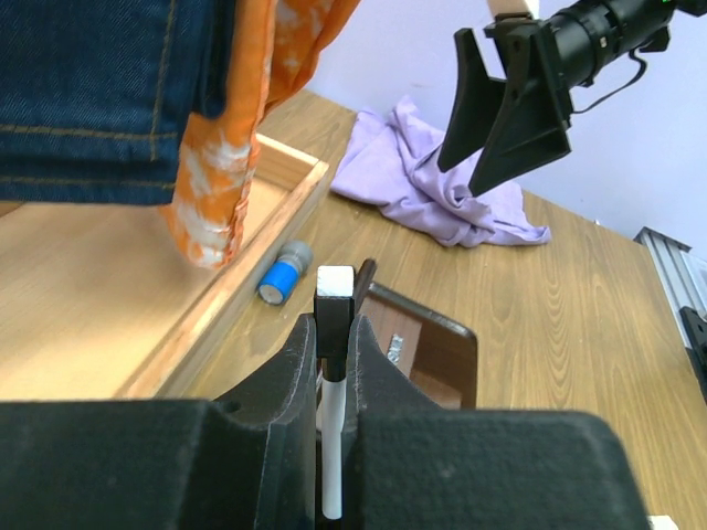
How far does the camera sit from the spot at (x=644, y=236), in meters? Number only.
0.776
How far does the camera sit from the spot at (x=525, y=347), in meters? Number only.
0.464
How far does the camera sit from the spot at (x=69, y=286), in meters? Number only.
0.342
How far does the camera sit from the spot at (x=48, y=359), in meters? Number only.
0.296
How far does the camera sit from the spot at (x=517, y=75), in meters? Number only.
0.311
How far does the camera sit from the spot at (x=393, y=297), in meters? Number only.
0.256
